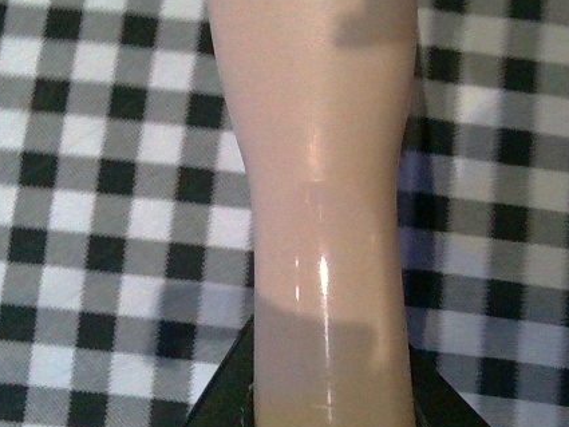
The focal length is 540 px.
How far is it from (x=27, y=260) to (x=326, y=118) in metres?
0.097

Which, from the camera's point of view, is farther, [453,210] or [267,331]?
[453,210]

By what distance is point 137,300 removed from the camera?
13.8 centimetres

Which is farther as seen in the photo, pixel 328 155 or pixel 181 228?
pixel 181 228

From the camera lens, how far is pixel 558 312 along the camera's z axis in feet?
0.470

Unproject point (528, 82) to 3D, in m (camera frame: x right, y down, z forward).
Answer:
(0.068, -0.037, 0.150)

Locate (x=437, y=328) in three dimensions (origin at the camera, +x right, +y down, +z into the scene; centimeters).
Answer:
(4.0, 3.1, 14.2)

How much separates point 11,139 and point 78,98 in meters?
0.021

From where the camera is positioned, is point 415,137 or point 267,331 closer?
point 267,331

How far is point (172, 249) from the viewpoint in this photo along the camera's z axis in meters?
0.140

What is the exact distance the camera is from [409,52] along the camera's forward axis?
0.090 metres

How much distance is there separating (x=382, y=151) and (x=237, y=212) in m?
0.065

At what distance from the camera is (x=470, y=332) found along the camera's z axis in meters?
0.142

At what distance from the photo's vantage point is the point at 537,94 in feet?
0.491

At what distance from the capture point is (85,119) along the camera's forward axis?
0.141 meters

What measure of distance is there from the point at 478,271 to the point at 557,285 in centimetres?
2.2

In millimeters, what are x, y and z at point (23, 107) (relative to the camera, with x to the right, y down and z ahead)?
(-70, -28, 141)

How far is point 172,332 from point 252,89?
7.6cm

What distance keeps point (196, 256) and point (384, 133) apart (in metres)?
0.072

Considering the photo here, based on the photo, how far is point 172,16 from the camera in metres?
0.145

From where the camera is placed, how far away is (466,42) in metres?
0.151
